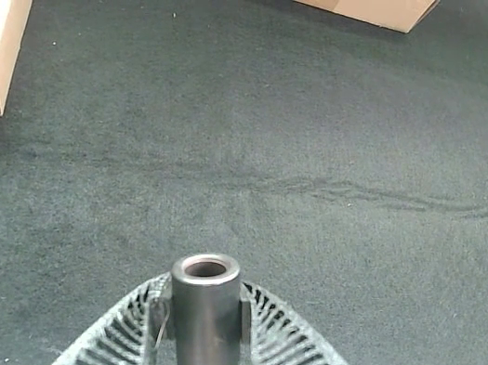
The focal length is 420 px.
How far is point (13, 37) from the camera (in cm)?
24.8
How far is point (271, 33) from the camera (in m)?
0.364
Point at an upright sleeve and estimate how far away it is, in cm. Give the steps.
Pixel: (204, 325)
Edges: (173, 324), (241, 323)
Apparent size = sqrt((241 - 173)**2 + (324 - 323)**2) = 68 px
Real size ~ 1.9 cm
Depth = focal length * real size / apparent size = 420 * 1.9 / 68 = 11.7 cm
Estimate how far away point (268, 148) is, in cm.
30.0
